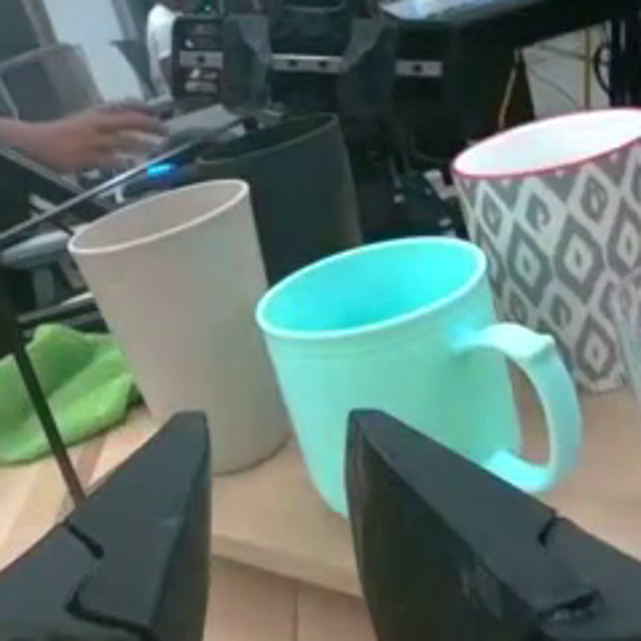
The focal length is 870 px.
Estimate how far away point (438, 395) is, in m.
0.292
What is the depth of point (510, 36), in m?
1.057
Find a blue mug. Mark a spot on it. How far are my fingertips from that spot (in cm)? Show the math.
Where the fingertips would meet: pixel (278, 440), depth ≈ 10.9 cm
Blue mug: pixel (390, 366), depth ≈ 28.8 cm
Forward = object depth - fingertip depth = 28.8 - 10.9 = 17.9 cm
Right of the fingertips ≈ 5.4 cm
Down from the fingertips ≈ 0.6 cm
Straight-line distance = √(forward² + right² + down²) = √(17.9² + 5.4² + 0.6²) = 18.7 cm
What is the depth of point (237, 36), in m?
0.550
